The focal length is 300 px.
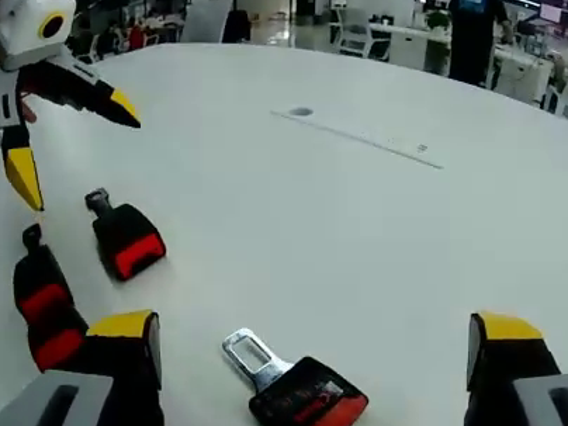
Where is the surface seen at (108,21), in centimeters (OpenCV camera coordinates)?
(-389.5, -398.0, 460.0)

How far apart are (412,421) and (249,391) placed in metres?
0.099

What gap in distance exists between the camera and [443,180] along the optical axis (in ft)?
1.083

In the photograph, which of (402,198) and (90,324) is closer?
(90,324)

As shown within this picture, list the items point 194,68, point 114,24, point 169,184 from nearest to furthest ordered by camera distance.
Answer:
point 169,184 < point 194,68 < point 114,24

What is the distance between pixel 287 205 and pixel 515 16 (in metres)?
6.337

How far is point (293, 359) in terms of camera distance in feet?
0.566

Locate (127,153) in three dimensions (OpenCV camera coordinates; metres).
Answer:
(-0.238, -0.084, 0.399)

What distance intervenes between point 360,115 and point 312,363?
1.466ft

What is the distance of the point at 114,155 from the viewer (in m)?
0.397

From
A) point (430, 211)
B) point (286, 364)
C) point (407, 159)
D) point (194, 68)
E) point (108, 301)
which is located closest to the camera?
point (286, 364)

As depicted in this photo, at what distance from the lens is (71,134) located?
0.485 meters

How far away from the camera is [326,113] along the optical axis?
0.500 m

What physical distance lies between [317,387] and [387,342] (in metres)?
0.066

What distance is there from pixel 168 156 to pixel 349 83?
0.501 meters

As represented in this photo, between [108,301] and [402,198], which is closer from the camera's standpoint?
[108,301]

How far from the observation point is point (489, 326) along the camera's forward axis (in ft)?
0.220

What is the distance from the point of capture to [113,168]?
366 mm

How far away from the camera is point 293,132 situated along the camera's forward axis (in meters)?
0.438

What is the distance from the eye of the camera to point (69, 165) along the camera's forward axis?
0.380 meters

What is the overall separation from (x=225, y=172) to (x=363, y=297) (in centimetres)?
22.1

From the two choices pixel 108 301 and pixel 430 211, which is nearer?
pixel 108 301

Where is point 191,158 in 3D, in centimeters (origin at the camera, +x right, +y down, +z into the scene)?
(-12.4, -7.2, 38.0)
